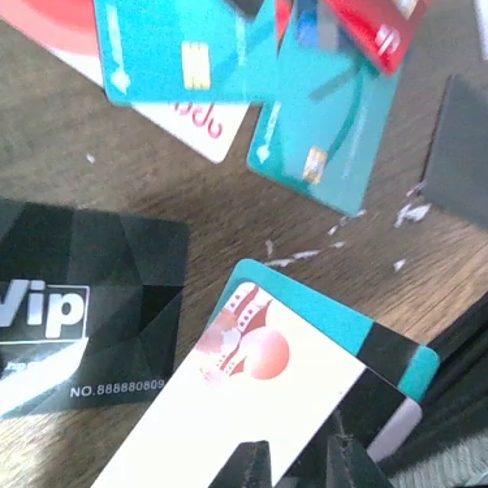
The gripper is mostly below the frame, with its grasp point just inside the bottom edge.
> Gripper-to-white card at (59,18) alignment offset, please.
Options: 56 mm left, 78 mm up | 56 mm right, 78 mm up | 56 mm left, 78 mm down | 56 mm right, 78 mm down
56 mm left, 78 mm up
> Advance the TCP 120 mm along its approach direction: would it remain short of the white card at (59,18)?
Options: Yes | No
No
